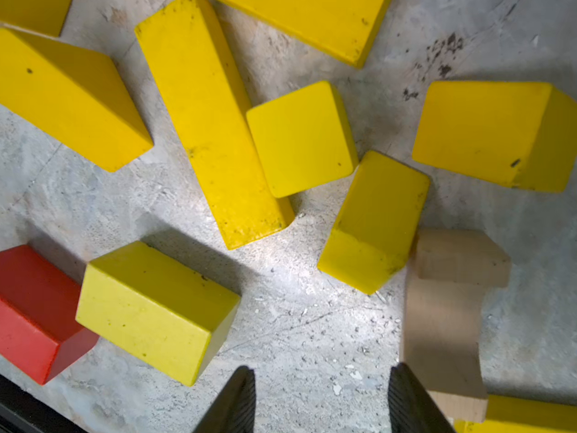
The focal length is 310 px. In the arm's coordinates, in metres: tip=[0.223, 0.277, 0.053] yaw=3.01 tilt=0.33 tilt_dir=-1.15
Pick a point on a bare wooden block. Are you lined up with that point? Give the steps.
Bare wooden block: pixel (464, 262)
Spot straight below the gripper: (332, 302)
Gap right in the picture ≈ 0.046 m
Gap up in the picture ≈ 0.032 m
Picture right, in the arm's axes = (cos(yaw), sin(yaw)) = (cos(3.01), sin(3.01)) = (-0.991, 0.131)
Picture up, in the arm's axes = (-sin(yaw), cos(yaw)) = (-0.131, -0.991)
Move = gap right · picture right + gap up · picture up = 0.046 · (-0.991, 0.131) + 0.032 · (-0.131, -0.991) = (-0.050, -0.026) m
Target = tip + move = (0.223, 0.277) + (-0.050, -0.026) = (0.173, 0.251) m
Length of the move = √((-0.050)² + (-0.026)²) = 0.056 m
Lined up (within 0.02 m)? 0.056 ≥ 0.02, so no
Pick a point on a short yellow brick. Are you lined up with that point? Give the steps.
Short yellow brick: pixel (366, 251)
Spot straight below the gripper: (332, 302)
Gap right in the picture ≈ 0.015 m
Gap up in the picture ≈ 0.033 m
Picture right, in the arm's axes = (cos(yaw), sin(yaw)) = (cos(3.01), sin(3.01)) = (-0.991, 0.131)
Picture up, in the arm's axes = (-sin(yaw), cos(yaw)) = (-0.131, -0.991)
Move = gap right · picture right + gap up · picture up = 0.015 · (-0.991, 0.131) + 0.033 · (-0.131, -0.991) = (-0.019, -0.031) m
Target = tip + move = (0.223, 0.277) + (-0.019, -0.031) = (0.204, 0.246) m
Length of the move = √((-0.019)² + (-0.031)²) = 0.036 m
Lined up (within 0.02 m)? 0.036 ≥ 0.02, so no
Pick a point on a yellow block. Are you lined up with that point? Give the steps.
Yellow block: pixel (56, 81)
Spot straight below the gripper: (332, 302)
Gap right in the picture ≈ -0.100 m
Gap up in the picture ≈ 0.088 m
Picture right, in the arm's axes = (cos(yaw), sin(yaw)) = (cos(3.01), sin(3.01)) = (-0.991, 0.131)
Picture up, in the arm's axes = (-sin(yaw), cos(yaw)) = (-0.131, -0.991)
Move = gap right · picture right + gap up · picture up = -0.100 · (-0.991, 0.131) + 0.088 · (-0.131, -0.991) = (0.088, -0.100) m
Target = tip + move = (0.223, 0.277) + (0.088, -0.100) = (0.311, 0.177) m
Length of the move = √(0.088² + (-0.100)²) = 0.133 m
Lined up (within 0.02 m)? 0.133 ≥ 0.02, so no
